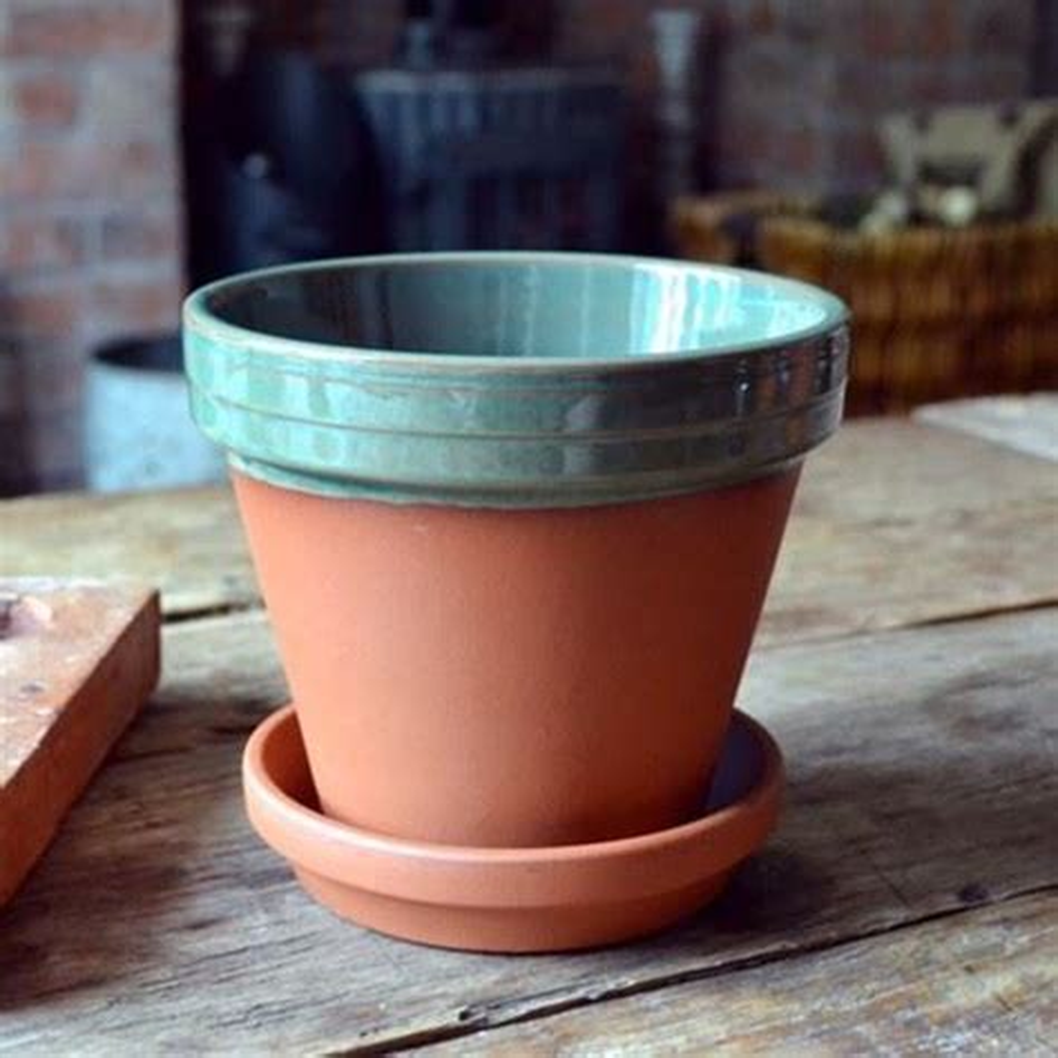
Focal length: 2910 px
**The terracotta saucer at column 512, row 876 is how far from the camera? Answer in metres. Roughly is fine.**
0.83 metres

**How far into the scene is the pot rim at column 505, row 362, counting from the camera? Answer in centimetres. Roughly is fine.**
79 centimetres

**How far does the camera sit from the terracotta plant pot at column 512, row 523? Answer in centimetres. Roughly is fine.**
80 centimetres

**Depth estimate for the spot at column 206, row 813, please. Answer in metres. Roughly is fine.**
0.95 metres

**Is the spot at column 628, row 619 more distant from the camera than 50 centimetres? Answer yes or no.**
yes

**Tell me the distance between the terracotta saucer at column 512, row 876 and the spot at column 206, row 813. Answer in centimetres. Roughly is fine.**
16 centimetres

